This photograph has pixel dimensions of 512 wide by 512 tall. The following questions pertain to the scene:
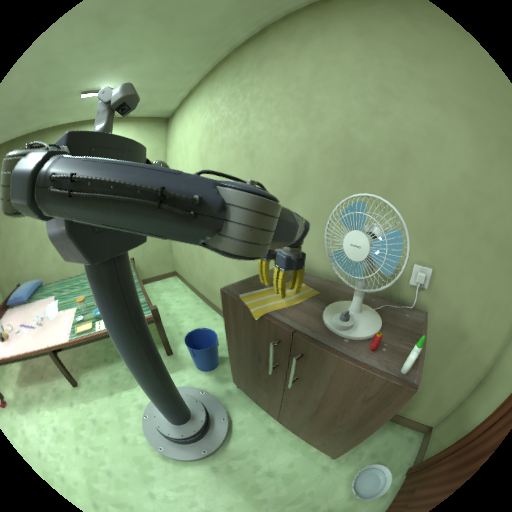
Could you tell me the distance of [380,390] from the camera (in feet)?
1.012

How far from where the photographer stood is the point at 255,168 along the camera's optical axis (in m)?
1.065

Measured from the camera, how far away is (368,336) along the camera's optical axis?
0.437 meters

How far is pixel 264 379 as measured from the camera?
703 mm

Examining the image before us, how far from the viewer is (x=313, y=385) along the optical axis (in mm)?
485

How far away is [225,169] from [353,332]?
51.81 inches

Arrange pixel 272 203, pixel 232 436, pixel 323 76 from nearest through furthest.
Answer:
pixel 272 203 < pixel 323 76 < pixel 232 436

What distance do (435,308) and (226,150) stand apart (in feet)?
5.162

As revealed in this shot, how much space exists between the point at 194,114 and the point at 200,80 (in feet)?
1.451

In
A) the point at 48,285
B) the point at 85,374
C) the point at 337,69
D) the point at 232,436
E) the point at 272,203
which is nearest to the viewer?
the point at 272,203

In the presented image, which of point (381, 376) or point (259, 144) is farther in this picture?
point (259, 144)

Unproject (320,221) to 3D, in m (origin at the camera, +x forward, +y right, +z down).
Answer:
(0.833, 0.305, -0.163)

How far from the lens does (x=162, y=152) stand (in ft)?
7.371

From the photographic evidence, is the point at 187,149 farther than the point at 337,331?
Yes

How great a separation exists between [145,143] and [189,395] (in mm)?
2993

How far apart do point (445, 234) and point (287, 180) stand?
0.787 meters

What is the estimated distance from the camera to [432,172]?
1.321ft

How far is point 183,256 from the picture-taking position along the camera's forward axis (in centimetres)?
239.0

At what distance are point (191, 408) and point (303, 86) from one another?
1837 mm

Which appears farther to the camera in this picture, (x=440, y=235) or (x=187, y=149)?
(x=187, y=149)

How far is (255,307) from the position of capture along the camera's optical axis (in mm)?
645

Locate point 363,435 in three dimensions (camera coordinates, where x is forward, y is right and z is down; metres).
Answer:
(0.341, 0.366, 0.611)

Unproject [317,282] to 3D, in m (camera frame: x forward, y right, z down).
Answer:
(0.828, 0.286, 0.123)
